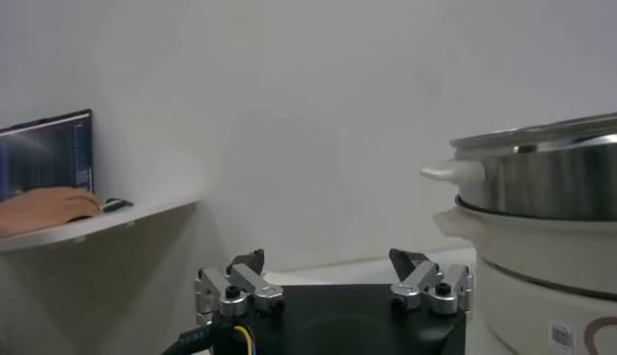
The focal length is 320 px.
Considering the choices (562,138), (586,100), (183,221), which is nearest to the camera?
(562,138)

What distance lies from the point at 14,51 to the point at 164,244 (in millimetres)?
619

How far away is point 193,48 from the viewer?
711mm

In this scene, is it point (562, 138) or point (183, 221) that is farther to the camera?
point (183, 221)

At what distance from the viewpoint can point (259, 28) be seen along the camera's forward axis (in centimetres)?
68.1

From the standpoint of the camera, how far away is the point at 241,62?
0.694 meters

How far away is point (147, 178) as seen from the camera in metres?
0.756

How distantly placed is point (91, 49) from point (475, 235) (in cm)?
90.3

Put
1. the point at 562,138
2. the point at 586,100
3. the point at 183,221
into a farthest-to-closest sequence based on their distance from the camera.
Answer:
the point at 183,221 → the point at 586,100 → the point at 562,138

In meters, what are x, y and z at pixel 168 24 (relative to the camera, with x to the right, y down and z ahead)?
(-0.328, -0.355, 0.716)

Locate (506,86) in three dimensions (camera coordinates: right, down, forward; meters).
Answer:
(0.379, -0.183, 0.611)

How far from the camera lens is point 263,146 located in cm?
70.1

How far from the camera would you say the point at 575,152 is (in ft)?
0.754

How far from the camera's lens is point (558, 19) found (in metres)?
0.583

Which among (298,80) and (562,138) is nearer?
(562,138)

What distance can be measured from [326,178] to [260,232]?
193 millimetres

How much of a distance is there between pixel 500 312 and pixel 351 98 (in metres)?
0.474

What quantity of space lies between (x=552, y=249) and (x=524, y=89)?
477 millimetres

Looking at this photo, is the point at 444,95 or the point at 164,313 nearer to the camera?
the point at 444,95

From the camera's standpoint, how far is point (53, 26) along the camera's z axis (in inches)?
30.22

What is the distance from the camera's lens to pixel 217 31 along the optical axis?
2.290 ft

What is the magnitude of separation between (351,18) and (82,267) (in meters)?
0.887

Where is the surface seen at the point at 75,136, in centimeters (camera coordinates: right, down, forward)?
(-58.7, -10.9, 78.0)
